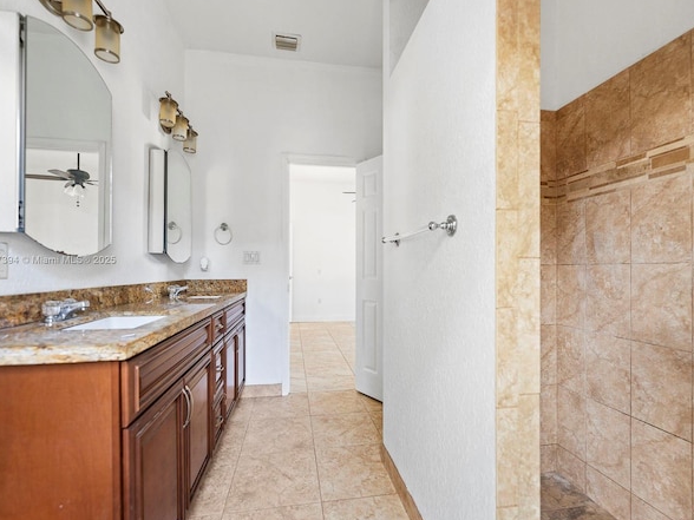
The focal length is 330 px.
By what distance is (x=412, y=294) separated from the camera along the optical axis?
4.75 feet

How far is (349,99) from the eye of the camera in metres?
3.05

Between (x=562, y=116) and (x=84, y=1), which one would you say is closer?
(x=84, y=1)

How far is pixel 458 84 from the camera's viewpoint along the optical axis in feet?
3.44

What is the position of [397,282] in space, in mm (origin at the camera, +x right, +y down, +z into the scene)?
(255, 116, 1675)

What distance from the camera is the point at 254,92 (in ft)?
9.45

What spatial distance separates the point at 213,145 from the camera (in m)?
2.80

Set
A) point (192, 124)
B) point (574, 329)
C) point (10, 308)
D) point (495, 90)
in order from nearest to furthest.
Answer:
point (495, 90) < point (10, 308) < point (574, 329) < point (192, 124)

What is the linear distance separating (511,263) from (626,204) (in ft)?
3.04

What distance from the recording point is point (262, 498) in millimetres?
1553

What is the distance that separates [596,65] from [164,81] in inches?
104

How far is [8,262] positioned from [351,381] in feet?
8.50

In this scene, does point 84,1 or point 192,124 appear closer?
point 84,1

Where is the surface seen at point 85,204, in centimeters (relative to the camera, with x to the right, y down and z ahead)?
(-117, -25, 146)

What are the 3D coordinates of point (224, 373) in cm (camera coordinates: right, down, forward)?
(-75, 70, 201)

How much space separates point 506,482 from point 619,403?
91 cm

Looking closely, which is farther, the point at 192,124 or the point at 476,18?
the point at 192,124

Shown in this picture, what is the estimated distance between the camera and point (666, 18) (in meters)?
1.22

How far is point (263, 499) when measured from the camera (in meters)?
1.55

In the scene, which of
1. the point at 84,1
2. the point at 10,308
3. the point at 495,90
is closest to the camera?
the point at 495,90

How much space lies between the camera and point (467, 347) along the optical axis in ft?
3.24

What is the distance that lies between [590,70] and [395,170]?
3.22 feet

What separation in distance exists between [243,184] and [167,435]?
2.17 meters
